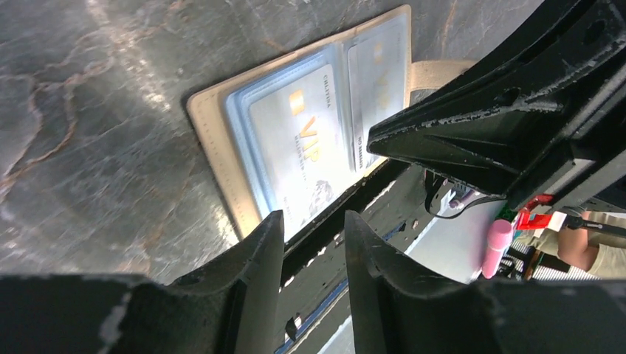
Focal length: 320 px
Say the depth of the spot at pixel <21, 58>.

9.1 cm

Say the depth of the spot at pixel <379, 222>.

29.2 cm

Say the depth of the spot at pixel <491, 179>.

17.3 cm

Say the depth of the spot at pixel <221, 164>.

14.8 cm

